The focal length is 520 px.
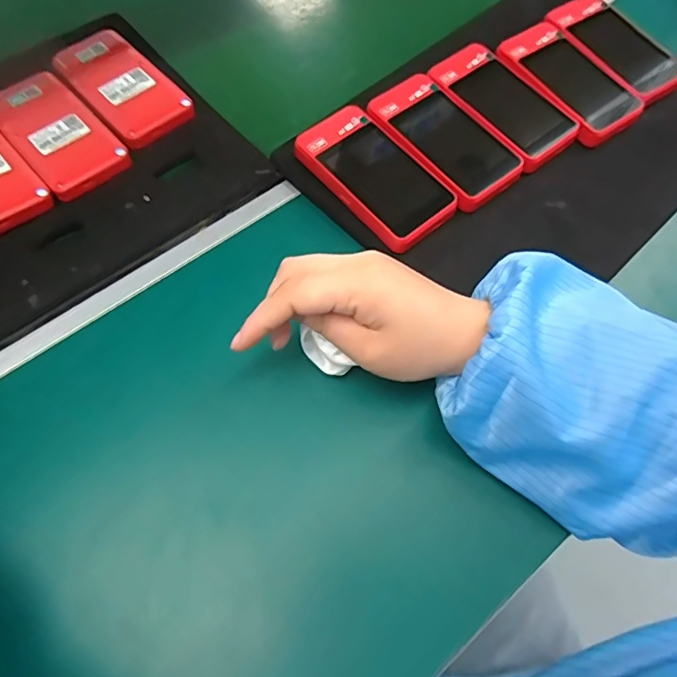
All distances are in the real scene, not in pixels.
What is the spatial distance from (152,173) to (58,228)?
0.080 meters

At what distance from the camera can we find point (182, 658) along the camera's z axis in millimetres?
347

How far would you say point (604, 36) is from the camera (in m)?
0.464

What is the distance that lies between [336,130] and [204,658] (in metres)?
0.386

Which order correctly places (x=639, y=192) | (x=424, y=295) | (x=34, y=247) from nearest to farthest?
(x=424, y=295)
(x=34, y=247)
(x=639, y=192)

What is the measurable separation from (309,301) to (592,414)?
0.158 m

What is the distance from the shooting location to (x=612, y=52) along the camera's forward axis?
462 millimetres

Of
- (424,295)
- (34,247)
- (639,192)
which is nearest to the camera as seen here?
(424,295)

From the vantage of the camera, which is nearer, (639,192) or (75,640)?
(75,640)

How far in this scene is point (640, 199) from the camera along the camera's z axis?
417 millimetres

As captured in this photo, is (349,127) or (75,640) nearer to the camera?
(75,640)

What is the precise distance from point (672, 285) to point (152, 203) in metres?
0.391

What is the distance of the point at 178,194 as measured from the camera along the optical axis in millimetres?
402

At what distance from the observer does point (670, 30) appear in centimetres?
52.5

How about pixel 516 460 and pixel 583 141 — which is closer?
pixel 516 460

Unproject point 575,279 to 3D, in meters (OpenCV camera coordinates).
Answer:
(0.142, -0.036, 0.314)

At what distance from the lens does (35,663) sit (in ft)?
0.940

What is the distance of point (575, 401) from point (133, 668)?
1.010ft

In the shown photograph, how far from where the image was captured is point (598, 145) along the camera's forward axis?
41.9 centimetres

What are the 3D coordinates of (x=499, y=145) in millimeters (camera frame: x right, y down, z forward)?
(124, -149, 404)

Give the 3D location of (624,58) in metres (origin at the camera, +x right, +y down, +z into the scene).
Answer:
(0.252, -0.247, 0.462)

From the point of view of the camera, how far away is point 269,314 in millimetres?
276

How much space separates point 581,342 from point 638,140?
0.813ft
